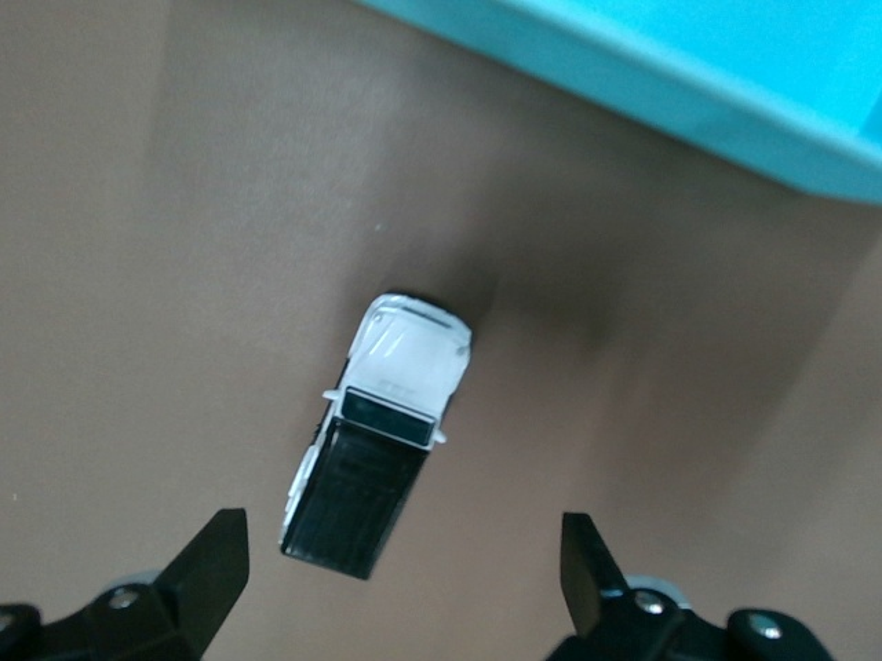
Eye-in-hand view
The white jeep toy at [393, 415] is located 6.3 centimeters from the end effector's fingertips.
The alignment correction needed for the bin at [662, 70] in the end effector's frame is 6.7 centimeters right and 13.0 centimeters up.
